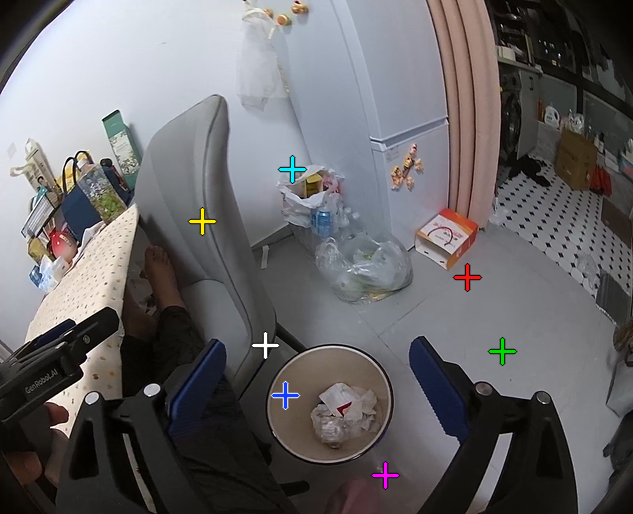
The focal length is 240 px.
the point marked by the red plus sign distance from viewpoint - 931 mm.
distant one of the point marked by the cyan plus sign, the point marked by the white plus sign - The point marked by the cyan plus sign.
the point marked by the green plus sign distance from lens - 682 mm.
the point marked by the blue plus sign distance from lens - 483 mm.
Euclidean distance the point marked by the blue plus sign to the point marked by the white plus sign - 124 mm.
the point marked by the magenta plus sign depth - 541 mm.
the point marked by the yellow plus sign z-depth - 337 mm.
